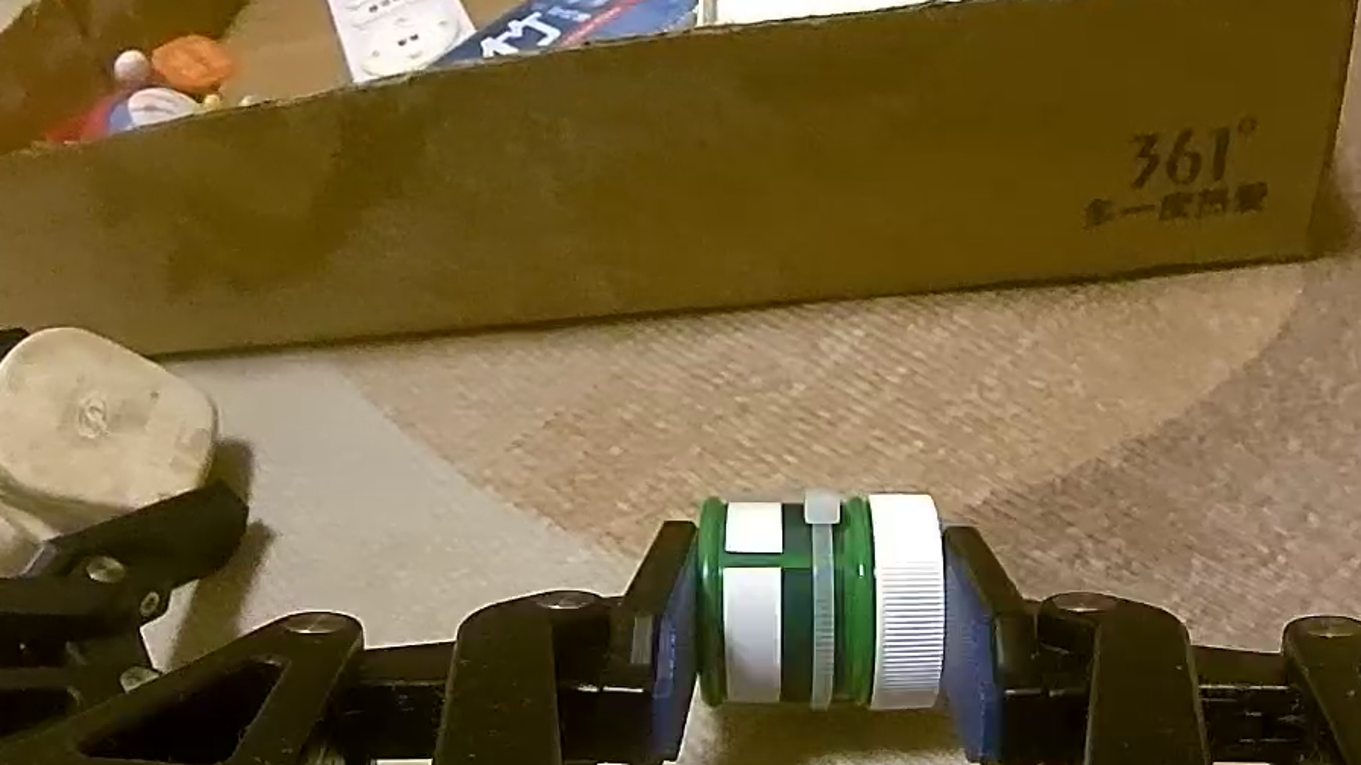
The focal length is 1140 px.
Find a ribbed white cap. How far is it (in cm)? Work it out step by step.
Location: (910, 604)
Opposite edges: (905, 493), (908, 707)
Size in pixels = sqrt((908 - 905)^2 + (707 - 493)^2) = 214 px
Real size: about 2.5 cm
Distance from the camera = focal length * real size / size in pixels = 1140 * 2.5 / 214 = 13.3 cm
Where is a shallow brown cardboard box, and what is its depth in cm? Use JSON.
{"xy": [1129, 125], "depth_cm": 19.6}
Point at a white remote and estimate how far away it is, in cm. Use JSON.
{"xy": [395, 8], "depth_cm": 32.0}
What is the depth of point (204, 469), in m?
0.20
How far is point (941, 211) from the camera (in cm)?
21.0
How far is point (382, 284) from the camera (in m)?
0.22
